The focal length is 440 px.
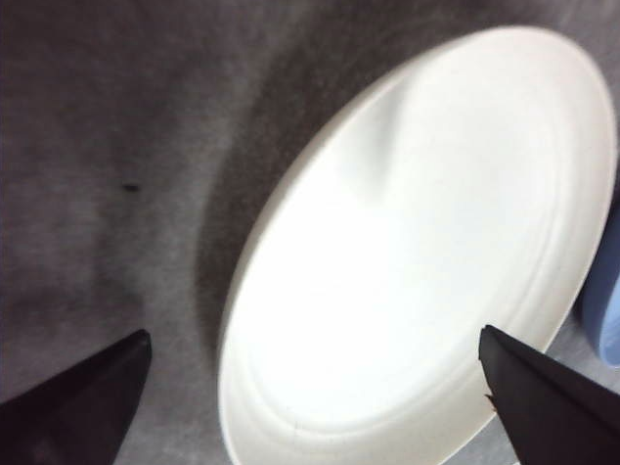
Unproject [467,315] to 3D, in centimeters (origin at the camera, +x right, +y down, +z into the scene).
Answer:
(8.3, 4.4, 23.2)

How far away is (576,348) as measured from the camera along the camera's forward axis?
33.0 cm

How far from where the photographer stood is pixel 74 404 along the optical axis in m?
0.090

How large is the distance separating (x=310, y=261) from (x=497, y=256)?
11.5cm

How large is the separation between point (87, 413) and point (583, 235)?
0.236 metres

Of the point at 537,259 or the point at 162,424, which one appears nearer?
the point at 162,424

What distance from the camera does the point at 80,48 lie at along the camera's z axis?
0.335 ft

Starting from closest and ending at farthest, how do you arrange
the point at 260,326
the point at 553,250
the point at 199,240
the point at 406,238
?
the point at 199,240
the point at 260,326
the point at 406,238
the point at 553,250

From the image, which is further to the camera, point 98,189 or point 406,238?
point 406,238

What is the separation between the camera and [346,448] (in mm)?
215

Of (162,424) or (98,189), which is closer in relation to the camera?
(98,189)

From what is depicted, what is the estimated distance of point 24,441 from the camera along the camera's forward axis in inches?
3.06

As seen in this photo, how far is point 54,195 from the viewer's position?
4.36 inches

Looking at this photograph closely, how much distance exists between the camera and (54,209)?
0.112m

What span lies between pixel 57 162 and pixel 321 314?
0.343ft

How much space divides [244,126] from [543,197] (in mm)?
160

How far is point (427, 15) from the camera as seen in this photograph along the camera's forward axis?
14.8 cm

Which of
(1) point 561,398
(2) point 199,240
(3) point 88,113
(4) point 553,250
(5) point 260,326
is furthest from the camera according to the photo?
(4) point 553,250

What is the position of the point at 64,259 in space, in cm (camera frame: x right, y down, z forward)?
(-6.4, 0.7, 11.8)

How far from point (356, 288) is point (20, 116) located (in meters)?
0.125

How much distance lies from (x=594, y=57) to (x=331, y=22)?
0.491 ft

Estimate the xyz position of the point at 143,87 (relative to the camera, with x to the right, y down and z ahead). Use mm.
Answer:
(-41, -36, 112)

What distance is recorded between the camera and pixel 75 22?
10.0 centimetres
